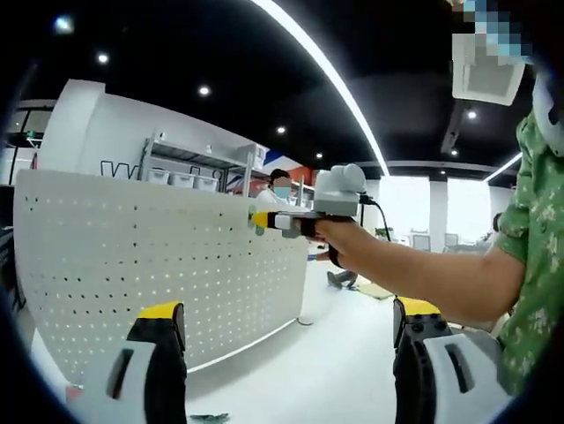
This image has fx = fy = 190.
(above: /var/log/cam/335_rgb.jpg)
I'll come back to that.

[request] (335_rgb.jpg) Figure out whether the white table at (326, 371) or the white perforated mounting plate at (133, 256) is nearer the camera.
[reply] the white perforated mounting plate
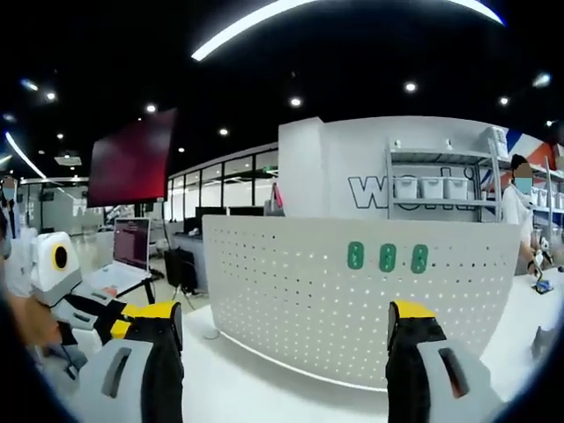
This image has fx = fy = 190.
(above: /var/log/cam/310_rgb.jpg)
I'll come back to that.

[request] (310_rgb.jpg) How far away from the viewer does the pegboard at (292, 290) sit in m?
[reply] 0.3 m
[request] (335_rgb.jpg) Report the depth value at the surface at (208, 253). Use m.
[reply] 0.3 m
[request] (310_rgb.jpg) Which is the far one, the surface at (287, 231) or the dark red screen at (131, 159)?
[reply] the dark red screen at (131, 159)
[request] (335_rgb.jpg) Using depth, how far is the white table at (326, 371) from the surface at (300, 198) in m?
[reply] 3.6 m
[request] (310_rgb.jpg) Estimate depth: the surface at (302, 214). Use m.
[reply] 2.7 m
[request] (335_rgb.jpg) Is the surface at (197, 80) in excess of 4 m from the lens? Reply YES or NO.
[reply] NO
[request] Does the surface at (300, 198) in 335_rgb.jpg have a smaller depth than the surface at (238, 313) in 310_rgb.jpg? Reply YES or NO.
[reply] NO
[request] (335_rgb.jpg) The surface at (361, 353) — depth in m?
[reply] 0.4 m
